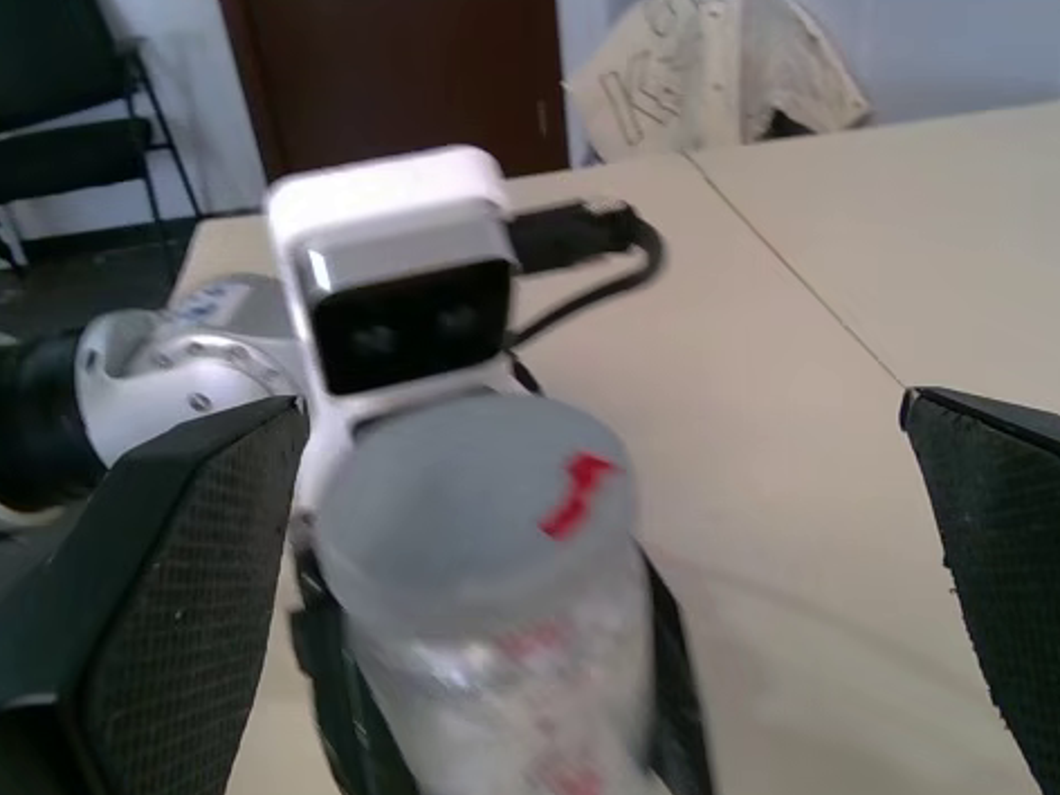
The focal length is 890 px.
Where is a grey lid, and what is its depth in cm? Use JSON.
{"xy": [472, 506], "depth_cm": 12.6}
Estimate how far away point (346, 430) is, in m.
0.19
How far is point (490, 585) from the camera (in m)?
0.12
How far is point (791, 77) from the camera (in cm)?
116.4
